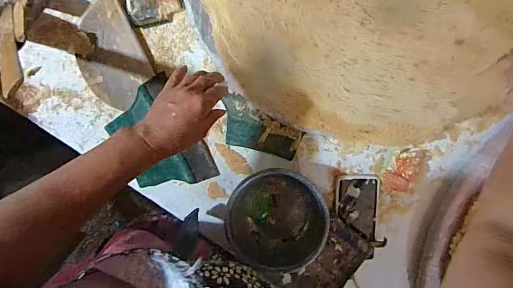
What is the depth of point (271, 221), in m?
0.55
